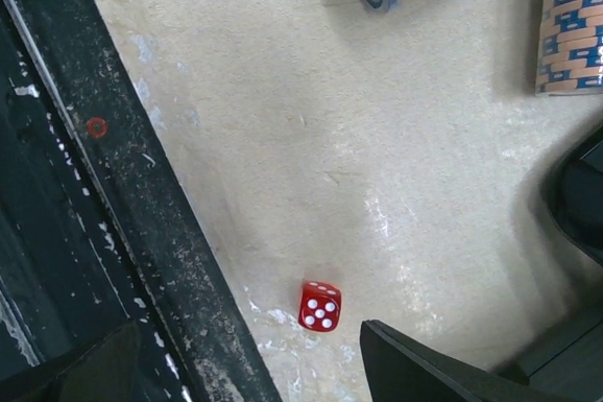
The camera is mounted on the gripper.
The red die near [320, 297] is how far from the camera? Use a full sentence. From the lens, the red die near [320, 297] is about 19.7 centimetres away.
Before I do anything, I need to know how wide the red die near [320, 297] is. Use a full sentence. Edge to edge, the red die near [320, 297] spans 1.7 centimetres.
